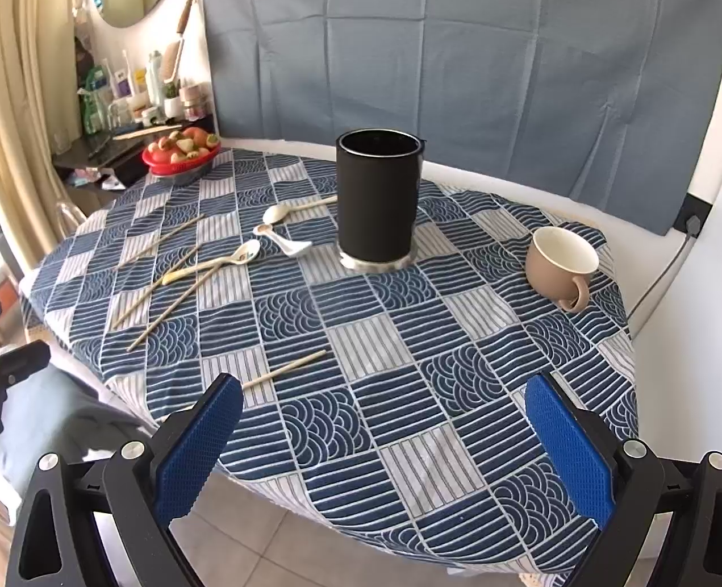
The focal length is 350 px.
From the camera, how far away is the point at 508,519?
235mm

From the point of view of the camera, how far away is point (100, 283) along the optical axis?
17.38 inches

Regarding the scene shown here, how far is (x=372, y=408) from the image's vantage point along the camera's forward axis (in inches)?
12.75

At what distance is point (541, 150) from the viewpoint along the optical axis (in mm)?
571

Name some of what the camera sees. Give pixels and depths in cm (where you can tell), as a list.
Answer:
- beige mug (563,261)
- black cylindrical utensil holder (378,196): 39.1 cm

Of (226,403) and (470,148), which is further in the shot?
(470,148)

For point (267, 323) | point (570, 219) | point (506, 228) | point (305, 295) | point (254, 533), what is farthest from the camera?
point (254, 533)

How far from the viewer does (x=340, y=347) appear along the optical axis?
14.85 inches

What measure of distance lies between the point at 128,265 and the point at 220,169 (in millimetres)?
320

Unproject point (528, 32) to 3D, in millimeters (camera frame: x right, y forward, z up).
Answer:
(287, 431, 454)

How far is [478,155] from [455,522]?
25.15 inches

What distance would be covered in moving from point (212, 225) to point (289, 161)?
0.264 meters

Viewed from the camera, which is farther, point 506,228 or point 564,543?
point 506,228

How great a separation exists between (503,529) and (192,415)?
0.903 ft

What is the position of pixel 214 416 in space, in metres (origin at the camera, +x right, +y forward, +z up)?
(-0.043, 0.093, -0.036)

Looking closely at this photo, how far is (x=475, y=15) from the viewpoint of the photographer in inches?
17.72

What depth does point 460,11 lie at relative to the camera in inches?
17.90

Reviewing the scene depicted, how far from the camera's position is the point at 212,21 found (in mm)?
633
